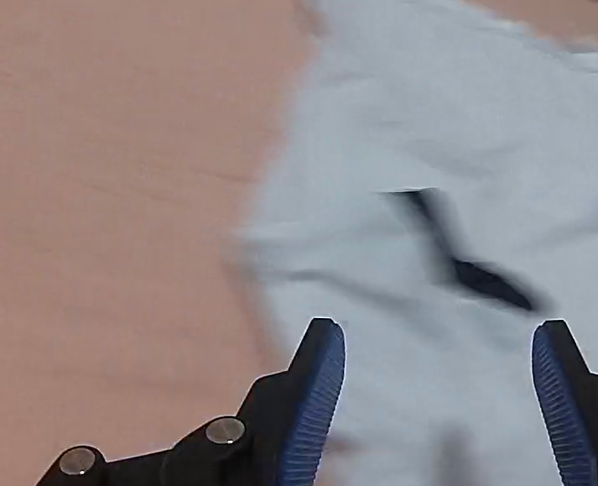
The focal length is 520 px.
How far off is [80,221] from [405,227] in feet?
0.474

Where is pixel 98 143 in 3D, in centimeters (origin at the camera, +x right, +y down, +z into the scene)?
(-8.9, -3.9, 21.0)

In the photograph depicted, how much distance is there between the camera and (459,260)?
0.236 meters

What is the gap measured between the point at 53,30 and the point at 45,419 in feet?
0.625

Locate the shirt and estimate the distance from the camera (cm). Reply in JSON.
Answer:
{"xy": [443, 143], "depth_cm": 28.5}

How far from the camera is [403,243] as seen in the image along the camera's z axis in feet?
0.760

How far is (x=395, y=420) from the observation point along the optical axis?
0.179 metres

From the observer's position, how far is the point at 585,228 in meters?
0.286

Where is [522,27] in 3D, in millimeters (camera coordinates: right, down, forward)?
(217, -217, 446)

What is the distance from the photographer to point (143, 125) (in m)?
0.224

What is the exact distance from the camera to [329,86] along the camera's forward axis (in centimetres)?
28.3

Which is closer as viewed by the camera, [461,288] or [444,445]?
[444,445]

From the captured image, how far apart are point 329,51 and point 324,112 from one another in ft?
0.193

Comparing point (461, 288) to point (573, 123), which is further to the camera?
point (573, 123)

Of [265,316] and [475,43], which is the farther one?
[475,43]

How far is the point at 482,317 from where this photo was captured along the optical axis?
0.718ft

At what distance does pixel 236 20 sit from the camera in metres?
0.290

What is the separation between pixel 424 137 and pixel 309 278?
126 millimetres
